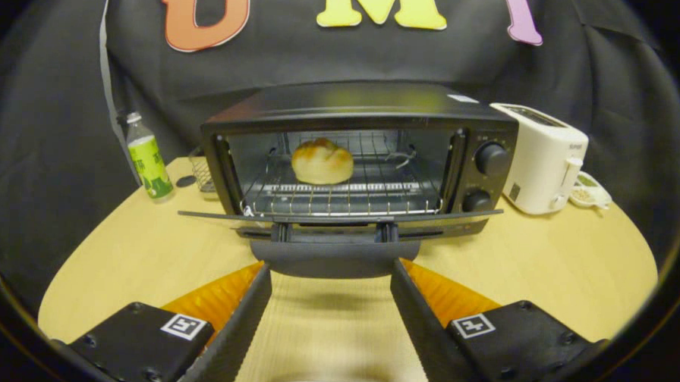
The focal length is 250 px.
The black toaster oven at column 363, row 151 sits 47 centimetres from the camera.
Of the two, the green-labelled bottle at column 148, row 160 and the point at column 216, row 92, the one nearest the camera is the green-labelled bottle at column 148, row 160.
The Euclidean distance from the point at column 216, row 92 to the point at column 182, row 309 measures 64 centimetres.
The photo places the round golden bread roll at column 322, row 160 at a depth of 36 centimetres.
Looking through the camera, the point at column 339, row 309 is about 23 centimetres away.
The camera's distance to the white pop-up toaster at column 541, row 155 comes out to 27 centimetres.
